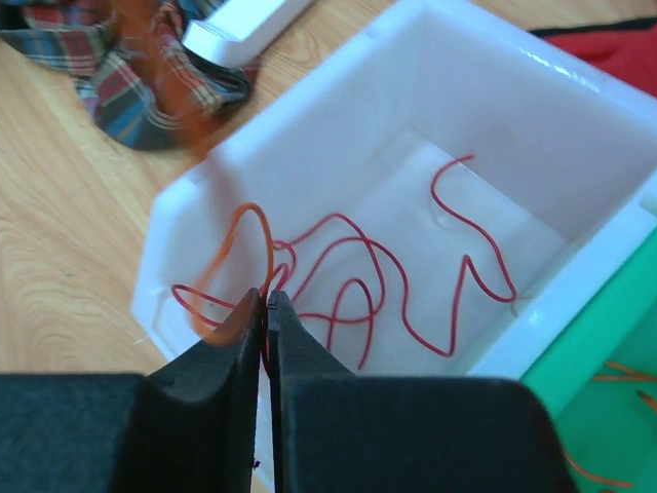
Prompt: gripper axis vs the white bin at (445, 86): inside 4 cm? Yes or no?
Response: no

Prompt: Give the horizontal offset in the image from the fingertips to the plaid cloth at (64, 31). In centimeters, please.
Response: 13.3 cm to the left

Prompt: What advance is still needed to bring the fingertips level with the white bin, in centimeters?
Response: about 10.7 cm

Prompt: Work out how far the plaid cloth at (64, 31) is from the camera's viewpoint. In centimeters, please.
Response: about 27.4 cm

